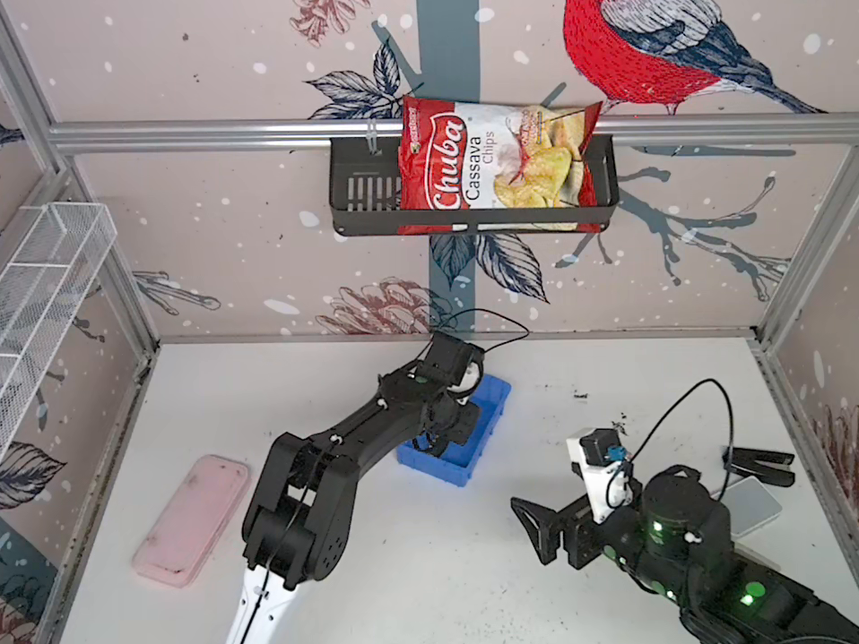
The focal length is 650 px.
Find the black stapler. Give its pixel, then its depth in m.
(765, 466), 1.021 m
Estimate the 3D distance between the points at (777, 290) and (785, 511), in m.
0.440
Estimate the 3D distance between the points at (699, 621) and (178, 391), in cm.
92.4
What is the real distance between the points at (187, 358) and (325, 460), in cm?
68.4
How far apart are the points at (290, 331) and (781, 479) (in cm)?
89.1
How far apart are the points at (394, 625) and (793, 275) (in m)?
0.908
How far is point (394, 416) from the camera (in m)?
0.746
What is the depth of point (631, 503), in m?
0.693
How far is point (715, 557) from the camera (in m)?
0.568
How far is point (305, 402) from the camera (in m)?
1.159
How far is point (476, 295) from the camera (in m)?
1.212
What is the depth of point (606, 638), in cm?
87.2
